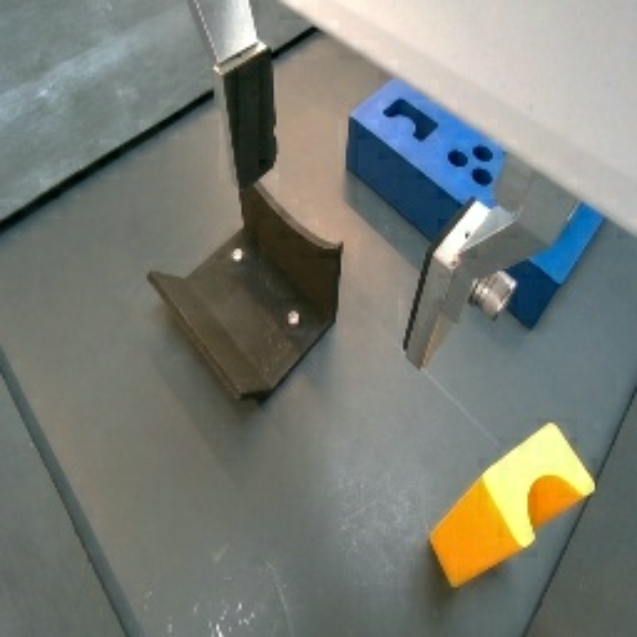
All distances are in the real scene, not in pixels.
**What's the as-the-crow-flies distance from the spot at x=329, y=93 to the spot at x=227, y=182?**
Roughly 17.3 centimeters in a straight line.

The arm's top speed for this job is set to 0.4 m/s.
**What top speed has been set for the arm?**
0.4 m/s

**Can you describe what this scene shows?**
A robot gripper is over a grey, scuffed surface that holds a few parts. There is a dark bracket-like piece with a curved upright side, a blue block with holes in its top, and a yellow-orange block with a rounded notch. A pale, blurry shape covers the upper right corner of the view.

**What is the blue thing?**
It is a rectangular block with round holes and a shaped cutout in its top.

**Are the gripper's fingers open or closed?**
The gripper is open, with a wide gap between its two fingers.

